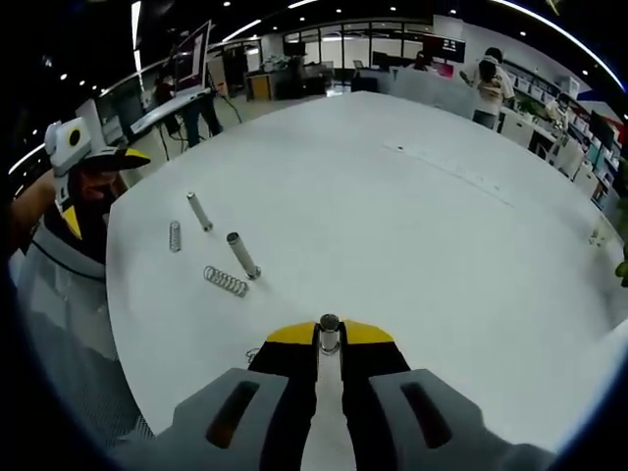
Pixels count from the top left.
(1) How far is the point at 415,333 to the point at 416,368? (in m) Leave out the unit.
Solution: 0.032
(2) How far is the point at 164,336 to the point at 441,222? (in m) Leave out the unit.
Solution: 0.352
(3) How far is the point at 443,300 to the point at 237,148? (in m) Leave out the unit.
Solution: 0.497
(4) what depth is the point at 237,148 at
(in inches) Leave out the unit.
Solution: 17.4
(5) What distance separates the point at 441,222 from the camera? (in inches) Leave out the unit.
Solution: 9.4
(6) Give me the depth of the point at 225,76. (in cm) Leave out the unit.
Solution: 391.9
